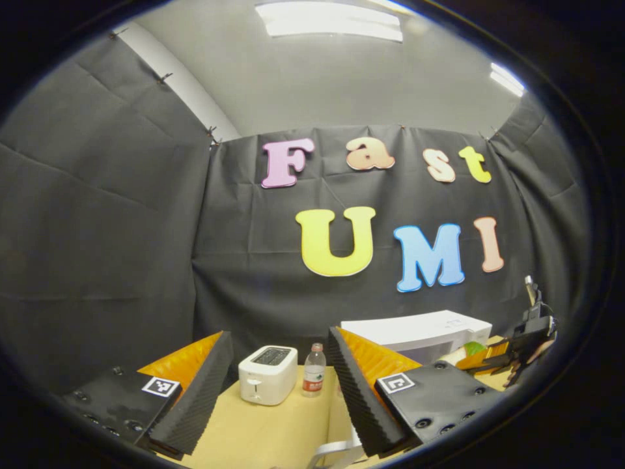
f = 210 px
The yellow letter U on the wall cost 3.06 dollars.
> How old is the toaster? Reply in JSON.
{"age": null, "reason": "can't tell from the photo"}
> Compute the depth of the white toaster near (267,373) in camera coordinates. Report lengths in inches.
16.9
> What's the depth to the point near (418,333) in inches?
18.4
> Report the depth value at pixel (206,146). Report lengths in inches.
41.4
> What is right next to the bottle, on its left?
A white toaster
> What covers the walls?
Black fabric
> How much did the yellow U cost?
The yellow U cost 3.06 dollars.
